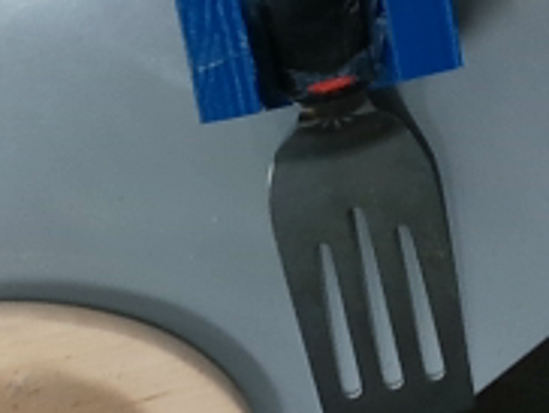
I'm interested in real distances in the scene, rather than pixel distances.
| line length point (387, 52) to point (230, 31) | 3.0 centimeters |
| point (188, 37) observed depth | 17.0 centimeters |
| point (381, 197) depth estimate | 22.7 centimeters |
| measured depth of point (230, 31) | 16.9 centimeters |
